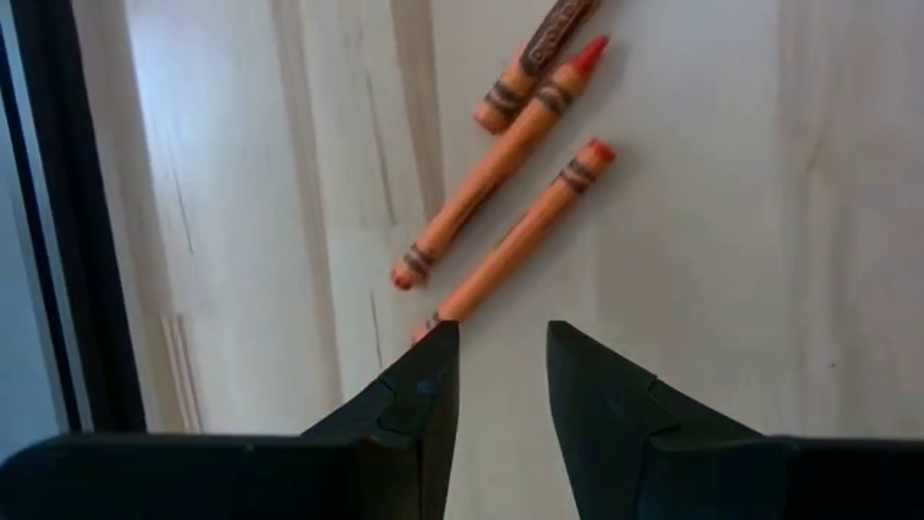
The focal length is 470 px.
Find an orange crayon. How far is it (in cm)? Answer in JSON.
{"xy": [563, 88], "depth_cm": 12.2}
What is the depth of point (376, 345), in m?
0.15
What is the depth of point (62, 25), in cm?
16.6
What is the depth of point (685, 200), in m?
0.12
